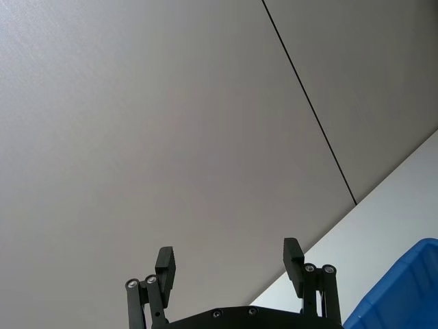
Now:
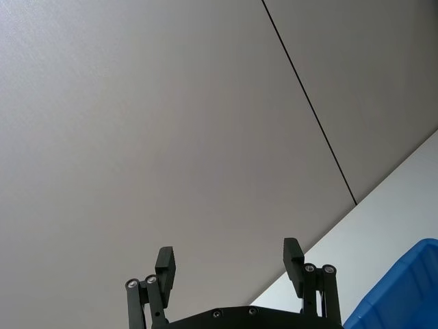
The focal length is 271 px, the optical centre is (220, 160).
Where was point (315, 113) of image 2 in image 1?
[315, 113]
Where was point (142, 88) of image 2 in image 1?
[142, 87]
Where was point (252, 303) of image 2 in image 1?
[252, 302]
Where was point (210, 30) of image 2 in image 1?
[210, 30]
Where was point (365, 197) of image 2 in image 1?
[365, 196]
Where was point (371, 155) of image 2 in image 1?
[371, 155]
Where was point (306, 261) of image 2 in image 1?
[306, 261]
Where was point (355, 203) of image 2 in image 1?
[355, 203]
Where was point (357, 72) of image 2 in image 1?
[357, 72]
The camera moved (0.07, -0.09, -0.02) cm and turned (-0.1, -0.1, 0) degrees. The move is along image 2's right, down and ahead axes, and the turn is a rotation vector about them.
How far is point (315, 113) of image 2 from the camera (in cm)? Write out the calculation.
In image 1: (315, 113)
Lens distortion: small
Corrected for the turn = (315, 113) rotated by (0.1, 0.1, 0) degrees = (316, 112)
Parallax in x = 316 - 315 = 1 px, too small to triangulate
Depth ≈ 52.6 cm
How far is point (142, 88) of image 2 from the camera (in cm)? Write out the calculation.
In image 1: (142, 87)
Lens distortion: small
Corrected for the turn = (142, 87) rotated by (0.1, 0.1, 0) degrees = (142, 87)
Parallax in y = 87 - 88 = -1 px, too small to triangulate
Depth ≈ 40.1 cm
